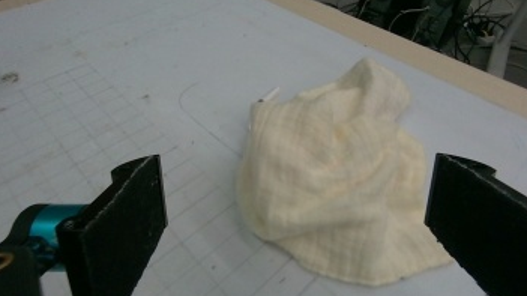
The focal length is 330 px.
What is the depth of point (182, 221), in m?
0.231
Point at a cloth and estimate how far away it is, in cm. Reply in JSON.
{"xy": [331, 178], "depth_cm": 20.2}
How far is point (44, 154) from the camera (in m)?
0.273
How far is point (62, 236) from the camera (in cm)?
6.2
